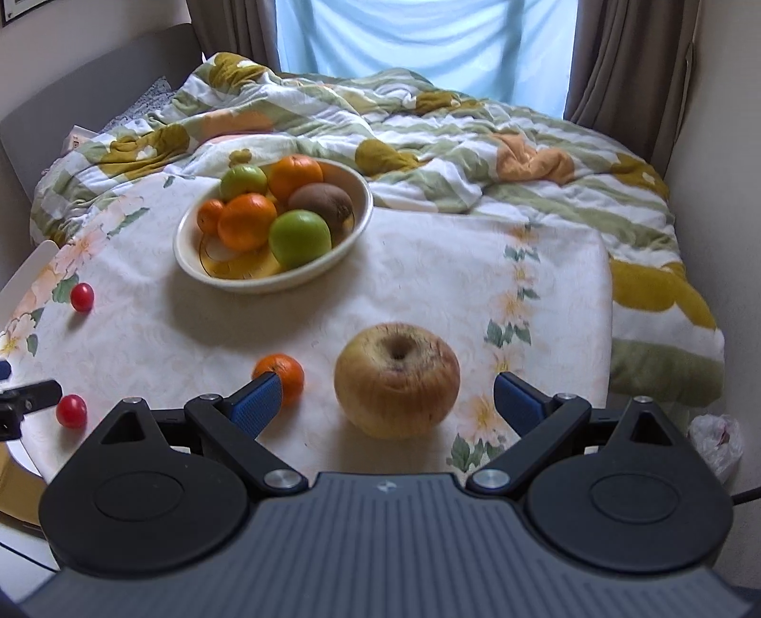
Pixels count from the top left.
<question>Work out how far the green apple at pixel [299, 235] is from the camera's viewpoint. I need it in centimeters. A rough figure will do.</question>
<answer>approximately 26 centimeters</answer>
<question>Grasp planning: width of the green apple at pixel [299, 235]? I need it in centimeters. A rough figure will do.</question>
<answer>approximately 5 centimeters</answer>
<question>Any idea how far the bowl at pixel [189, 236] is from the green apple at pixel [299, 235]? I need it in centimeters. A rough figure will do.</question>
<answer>approximately 13 centimeters</answer>
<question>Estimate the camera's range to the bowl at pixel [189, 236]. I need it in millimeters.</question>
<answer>approximately 308 millimeters</answer>
